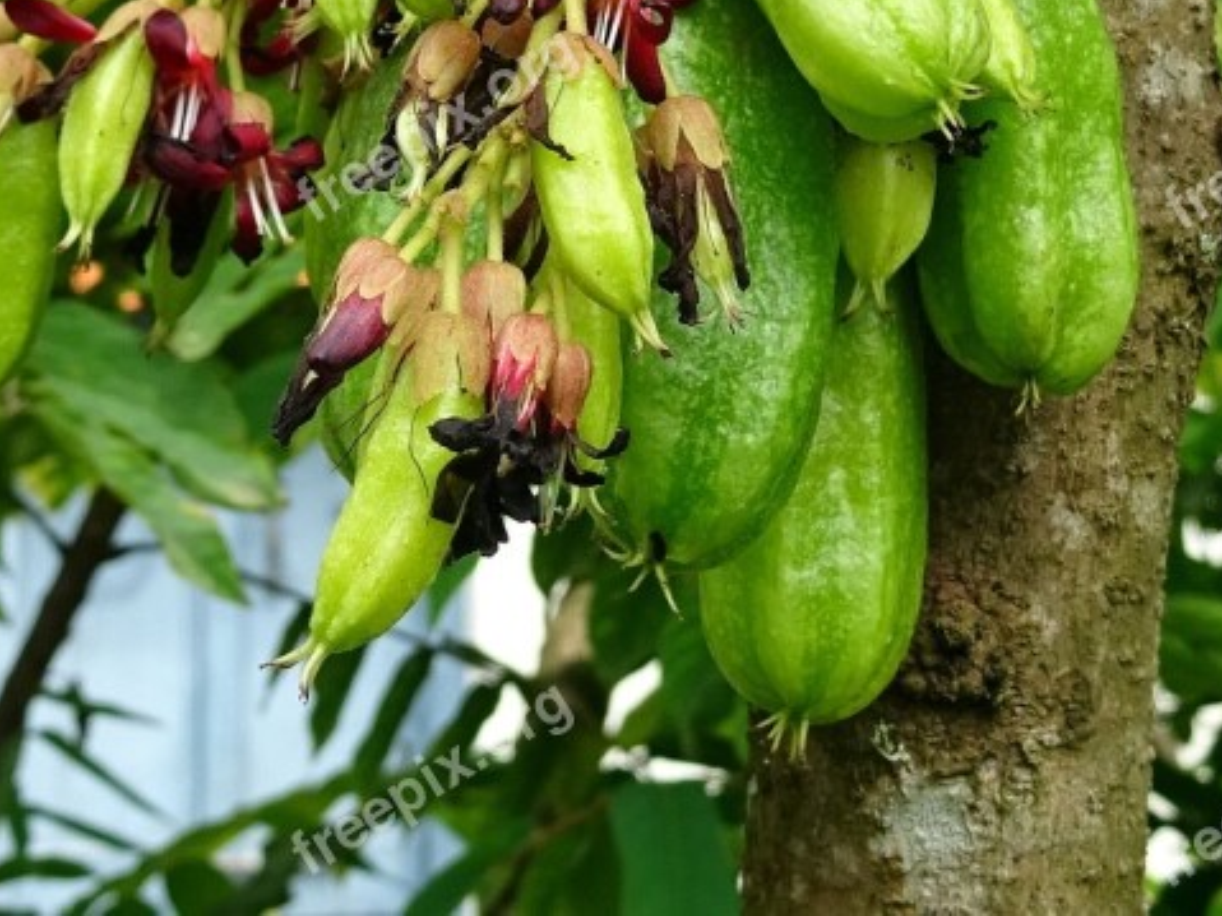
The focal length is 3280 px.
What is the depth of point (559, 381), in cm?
33.8
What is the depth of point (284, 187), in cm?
40.0
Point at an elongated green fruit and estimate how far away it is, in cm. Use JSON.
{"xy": [789, 304], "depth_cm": 36.7}
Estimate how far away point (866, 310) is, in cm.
38.4
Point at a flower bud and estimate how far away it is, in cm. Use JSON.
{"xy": [692, 207], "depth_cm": 35.3}
